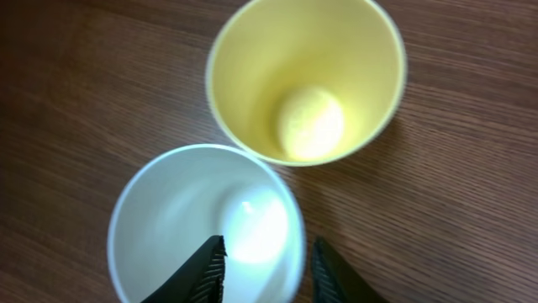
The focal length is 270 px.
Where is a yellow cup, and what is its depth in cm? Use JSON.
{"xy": [307, 71], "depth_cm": 17.1}
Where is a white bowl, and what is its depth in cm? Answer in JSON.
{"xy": [206, 192], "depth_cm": 16.1}
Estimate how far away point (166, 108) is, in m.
0.207
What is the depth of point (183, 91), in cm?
20.7
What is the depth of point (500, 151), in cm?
16.8
